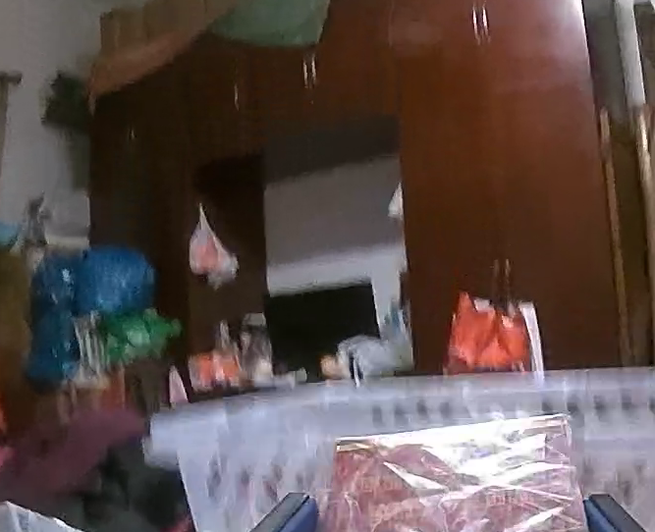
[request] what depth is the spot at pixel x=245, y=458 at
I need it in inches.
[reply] 12.1in
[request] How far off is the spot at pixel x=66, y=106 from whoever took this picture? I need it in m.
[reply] 4.041m
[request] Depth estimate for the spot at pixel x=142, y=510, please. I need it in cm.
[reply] 112.1cm
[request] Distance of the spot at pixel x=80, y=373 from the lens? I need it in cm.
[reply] 317.2cm
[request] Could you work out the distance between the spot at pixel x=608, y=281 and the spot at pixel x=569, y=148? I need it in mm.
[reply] 472mm
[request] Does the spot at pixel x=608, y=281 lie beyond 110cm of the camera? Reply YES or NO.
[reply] YES
